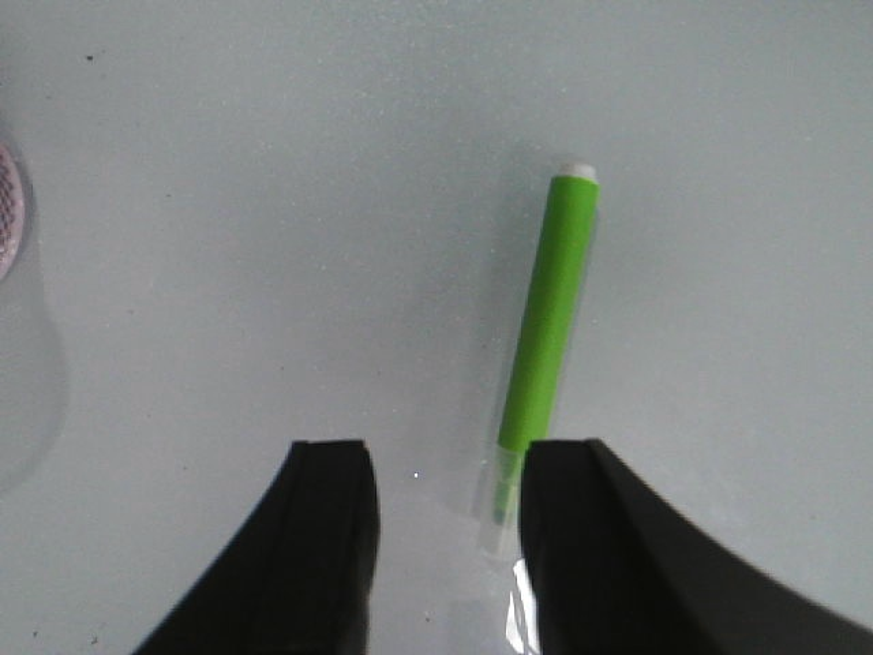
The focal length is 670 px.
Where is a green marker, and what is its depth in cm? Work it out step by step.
Position in the image: (568, 224)
Edge pixels: (507, 518), (580, 164)
Apparent size = sqrt((580 - 507)^2 + (518 - 164)^2) = 361 px
Physical size: about 12.4 cm
Distance = focal length * physical size / apparent size = 670 * 12.4 / 361 = 23.0 cm
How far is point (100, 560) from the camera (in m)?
0.246
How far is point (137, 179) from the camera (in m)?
0.244
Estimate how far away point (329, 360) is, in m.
0.238
